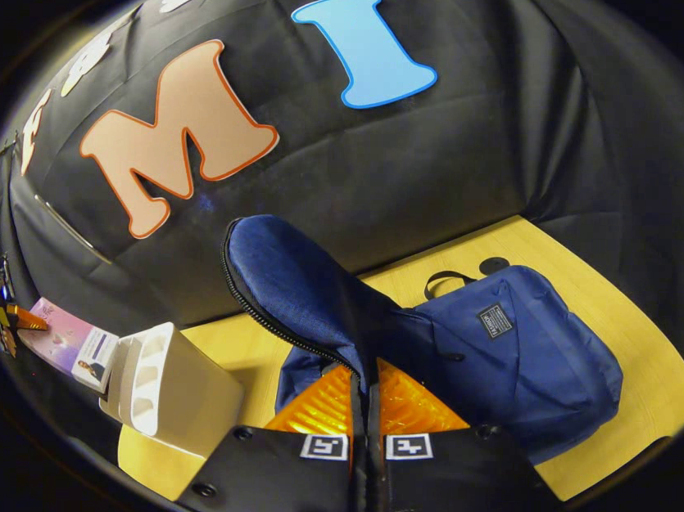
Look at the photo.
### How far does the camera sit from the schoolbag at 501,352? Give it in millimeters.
About 228mm.

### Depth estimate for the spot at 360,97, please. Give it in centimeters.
Maybe 34.8cm.

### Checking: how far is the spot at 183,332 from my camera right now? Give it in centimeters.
It's about 64.5cm away.

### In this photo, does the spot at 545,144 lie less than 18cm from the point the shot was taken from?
Nope.

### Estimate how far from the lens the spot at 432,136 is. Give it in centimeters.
Approximately 38.8cm.

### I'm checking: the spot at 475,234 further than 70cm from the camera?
Nope.

